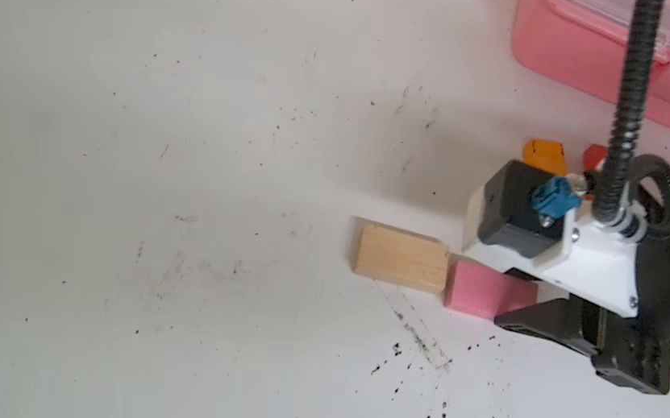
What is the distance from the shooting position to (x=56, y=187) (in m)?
0.346

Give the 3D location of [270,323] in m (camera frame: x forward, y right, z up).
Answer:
(0.328, -0.036, -0.065)

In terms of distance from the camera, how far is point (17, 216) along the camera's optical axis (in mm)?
337

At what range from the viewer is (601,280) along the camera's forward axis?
0.243 m

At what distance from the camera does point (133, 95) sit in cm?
37.6

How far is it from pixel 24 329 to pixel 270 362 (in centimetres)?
12.8

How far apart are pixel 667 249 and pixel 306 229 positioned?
0.695 ft

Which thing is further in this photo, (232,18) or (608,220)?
(232,18)

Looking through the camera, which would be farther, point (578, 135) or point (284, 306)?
point (578, 135)

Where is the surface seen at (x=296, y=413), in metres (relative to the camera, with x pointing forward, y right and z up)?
(0.309, -0.020, -0.111)

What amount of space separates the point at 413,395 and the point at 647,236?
16.1 cm

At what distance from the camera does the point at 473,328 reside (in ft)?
1.121

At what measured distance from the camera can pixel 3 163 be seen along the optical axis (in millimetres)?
348

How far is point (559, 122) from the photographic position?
41.9 centimetres

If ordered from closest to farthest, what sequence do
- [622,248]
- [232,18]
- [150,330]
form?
[622,248]
[150,330]
[232,18]

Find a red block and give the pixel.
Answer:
[594,155]

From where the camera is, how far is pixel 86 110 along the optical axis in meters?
0.368

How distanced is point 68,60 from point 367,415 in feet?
0.919

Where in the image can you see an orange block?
(543, 155)
